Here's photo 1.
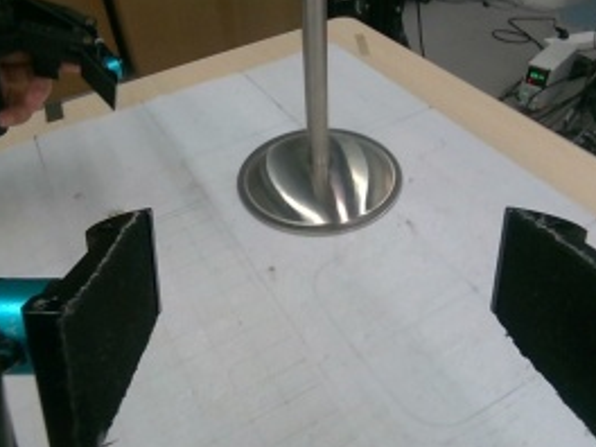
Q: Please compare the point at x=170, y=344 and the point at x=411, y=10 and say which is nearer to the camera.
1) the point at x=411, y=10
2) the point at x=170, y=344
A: 2) the point at x=170, y=344
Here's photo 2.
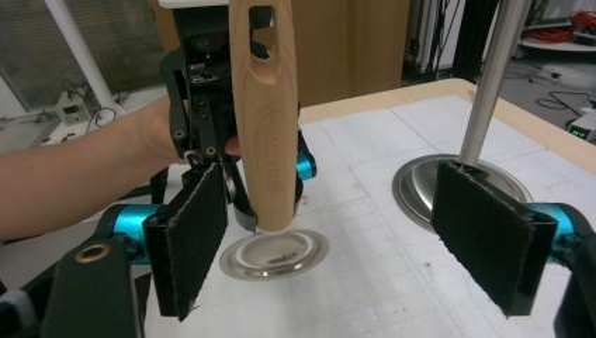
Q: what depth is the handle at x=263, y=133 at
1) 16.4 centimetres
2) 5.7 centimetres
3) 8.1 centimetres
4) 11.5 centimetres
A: 4) 11.5 centimetres
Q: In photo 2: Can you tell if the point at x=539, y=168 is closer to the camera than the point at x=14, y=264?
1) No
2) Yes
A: 2) Yes
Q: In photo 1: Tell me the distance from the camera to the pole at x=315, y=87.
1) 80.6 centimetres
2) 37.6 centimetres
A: 2) 37.6 centimetres
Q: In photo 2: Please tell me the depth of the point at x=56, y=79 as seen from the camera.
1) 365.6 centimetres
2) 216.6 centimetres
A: 2) 216.6 centimetres
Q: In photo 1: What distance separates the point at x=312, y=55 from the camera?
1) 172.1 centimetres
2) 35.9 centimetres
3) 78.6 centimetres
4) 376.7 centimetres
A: 2) 35.9 centimetres
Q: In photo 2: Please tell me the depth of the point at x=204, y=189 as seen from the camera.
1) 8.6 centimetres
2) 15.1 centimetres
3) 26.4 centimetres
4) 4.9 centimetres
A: 1) 8.6 centimetres
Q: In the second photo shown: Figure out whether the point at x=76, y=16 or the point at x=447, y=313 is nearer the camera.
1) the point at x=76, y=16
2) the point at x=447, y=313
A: 2) the point at x=447, y=313
